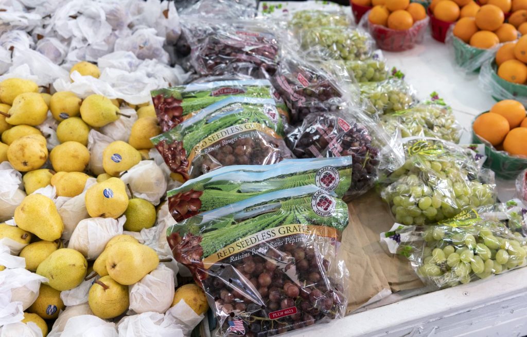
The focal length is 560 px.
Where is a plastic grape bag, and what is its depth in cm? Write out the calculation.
Location: (257, 182)
Edges: (168, 198), (350, 166)
Size in the image = √((350 - 168)² + (198 - 166)²) = 185 px
Real size ≈ 29.7 cm
Distance = focal length × real size / size in the image = 560 × 29.7 / 185 = 89.9 cm
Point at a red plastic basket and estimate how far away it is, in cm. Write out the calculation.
Location: (399, 36)
Edges: (374, 38), (424, 33)
Size in the image = √((424 - 374)² + (38 - 33)²) = 50 px
Real size ≈ 13.2 cm
Distance = focal length × real size / size in the image = 560 × 13.2 / 50 = 147.8 cm
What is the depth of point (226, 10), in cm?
140.4
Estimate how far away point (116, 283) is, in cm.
85.7
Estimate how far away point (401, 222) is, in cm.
99.2
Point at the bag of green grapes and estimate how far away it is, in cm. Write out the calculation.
Location: (436, 182)
Edges: (381, 192), (493, 173)
Size in the image = √((493 - 381)² + (192 - 173)²) = 114 px
Real size ≈ 20.3 cm
Distance = focal length × real size / size in the image = 560 × 20.3 / 114 = 99.7 cm
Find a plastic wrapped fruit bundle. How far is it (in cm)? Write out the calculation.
Location: (224, 138)
Edges: (160, 153), (282, 124)
Size in the image = √((282 - 160)² + (153 - 124)²) = 125 px
Real size ≈ 22.3 cm
Distance = focal length × real size / size in the image = 560 × 22.3 / 125 = 99.9 cm
